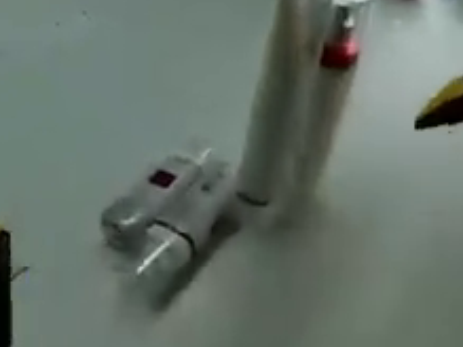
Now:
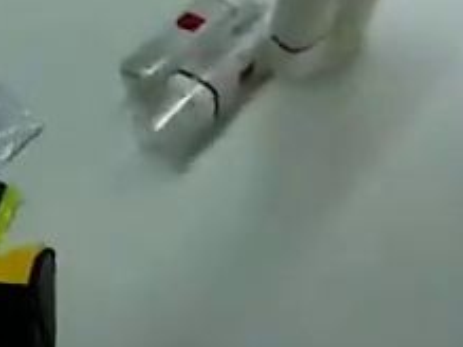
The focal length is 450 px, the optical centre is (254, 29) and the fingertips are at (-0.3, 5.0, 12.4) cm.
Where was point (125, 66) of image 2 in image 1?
[105, 217]
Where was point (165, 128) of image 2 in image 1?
[146, 271]
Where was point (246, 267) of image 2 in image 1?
out of view
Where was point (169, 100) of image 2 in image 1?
[148, 247]
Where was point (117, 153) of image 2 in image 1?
[98, 295]
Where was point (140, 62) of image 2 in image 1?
[118, 214]
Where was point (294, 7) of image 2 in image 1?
[257, 165]
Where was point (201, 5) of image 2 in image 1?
[172, 163]
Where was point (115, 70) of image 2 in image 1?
[95, 221]
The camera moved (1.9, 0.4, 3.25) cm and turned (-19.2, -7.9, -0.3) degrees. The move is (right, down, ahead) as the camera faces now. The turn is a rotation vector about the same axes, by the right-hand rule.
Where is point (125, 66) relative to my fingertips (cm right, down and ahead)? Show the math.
Same point in image 1: (105, 217)
Lens distortion: too large to triangulate
Estimated depth: about 25.1 cm
Right of the camera: about -7.4 cm
Down from the camera: about 2.1 cm
From the fingertips = (right, down, depth) - fingertips = (-7.4, 2.1, 25.1) - (-0.3, 5.0, 12.4) = (-7.1, -2.9, 12.7) cm
Would closing now pinch that exact spot? no
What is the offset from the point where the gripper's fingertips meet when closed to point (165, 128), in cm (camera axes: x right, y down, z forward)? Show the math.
Same point in image 1: (146, 271)
Lens distortion: too large to triangulate
Estimated depth: about 23.3 cm
Right of the camera: about -4.8 cm
Down from the camera: about 5.2 cm
From the fingertips = (right, down, depth) - fingertips = (-4.8, 5.2, 23.3) - (-0.3, 5.0, 12.4) = (-4.5, 0.2, 10.9) cm
Would closing now pinch that exact spot? no
